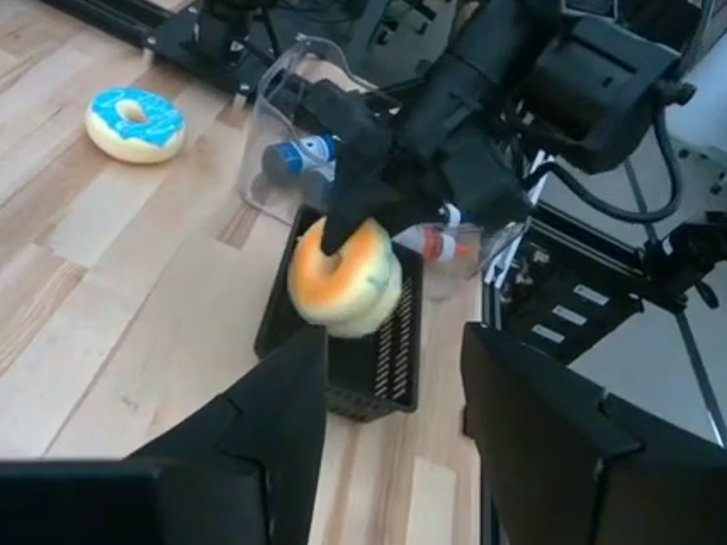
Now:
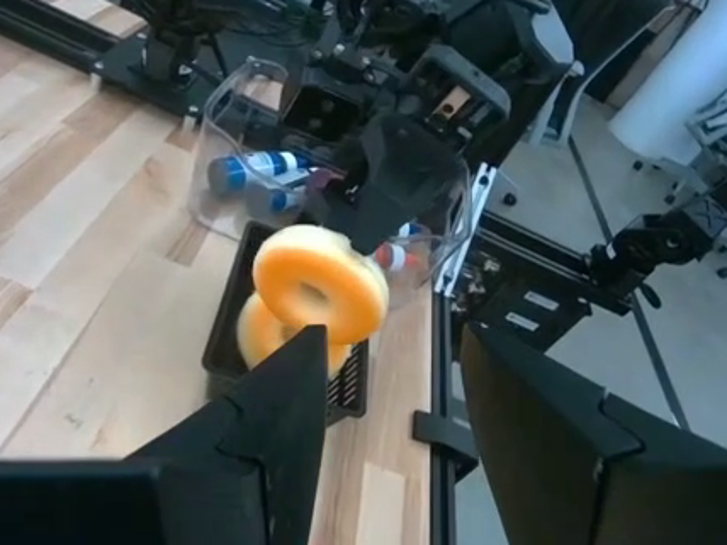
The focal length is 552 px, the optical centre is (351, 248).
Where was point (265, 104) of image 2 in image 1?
[316, 84]
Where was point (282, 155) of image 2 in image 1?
[335, 139]
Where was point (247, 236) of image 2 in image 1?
[298, 221]
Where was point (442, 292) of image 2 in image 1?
[492, 283]
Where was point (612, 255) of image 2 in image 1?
[669, 251]
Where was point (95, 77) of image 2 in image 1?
[148, 52]
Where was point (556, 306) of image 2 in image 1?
[606, 301]
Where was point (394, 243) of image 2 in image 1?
[444, 233]
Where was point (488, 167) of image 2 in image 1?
[545, 155]
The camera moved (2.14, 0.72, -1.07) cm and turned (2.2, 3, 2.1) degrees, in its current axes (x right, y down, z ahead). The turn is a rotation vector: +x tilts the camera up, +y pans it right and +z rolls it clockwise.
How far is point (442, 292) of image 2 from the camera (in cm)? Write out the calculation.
Same point in image 1: (492, 283)
Lens distortion: small
Corrected for the turn = (492, 283) rotated by (-2.2, -3, -2.1) degrees = (464, 299)
Parallax in x = 464 − 442 = 22 px
Pixels from centre = 464 − 351 = 113 px
Depth = (focal length × move right − pixels from centre × move ahead) ÷ parallax = (552 × 2.14 − 113 × (-1.07)) ÷ 22 = (1181.28 − (-120.91)) ÷ 22 = 1302.19 ÷ 22 = 59.2 cm
